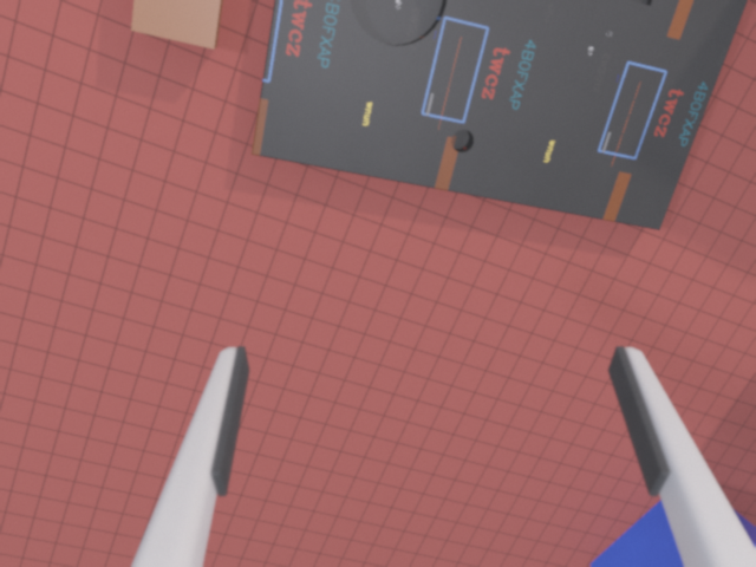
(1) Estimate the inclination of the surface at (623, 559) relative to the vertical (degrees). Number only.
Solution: 0
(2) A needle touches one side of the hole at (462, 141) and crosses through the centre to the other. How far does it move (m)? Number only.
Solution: 0.008
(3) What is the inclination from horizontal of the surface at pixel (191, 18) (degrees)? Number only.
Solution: 0
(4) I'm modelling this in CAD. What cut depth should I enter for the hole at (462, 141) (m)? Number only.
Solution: 0.007
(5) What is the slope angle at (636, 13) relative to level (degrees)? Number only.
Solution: 0
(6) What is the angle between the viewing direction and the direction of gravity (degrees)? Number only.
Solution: 24
